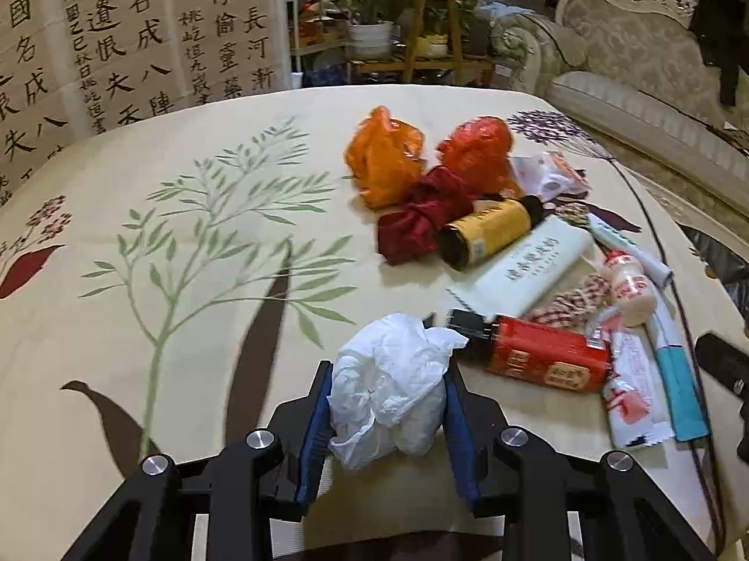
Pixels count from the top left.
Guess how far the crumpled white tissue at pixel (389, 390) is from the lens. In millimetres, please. 98 millimetres
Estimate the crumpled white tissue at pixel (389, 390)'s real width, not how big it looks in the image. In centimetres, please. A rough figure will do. 3 centimetres
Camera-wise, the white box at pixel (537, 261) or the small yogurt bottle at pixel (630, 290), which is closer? the small yogurt bottle
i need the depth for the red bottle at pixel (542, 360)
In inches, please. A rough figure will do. 5 inches
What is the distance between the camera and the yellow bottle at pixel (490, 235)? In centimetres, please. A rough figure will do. 18 centimetres
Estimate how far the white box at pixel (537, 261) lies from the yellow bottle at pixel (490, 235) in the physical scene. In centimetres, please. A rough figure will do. 3 centimetres
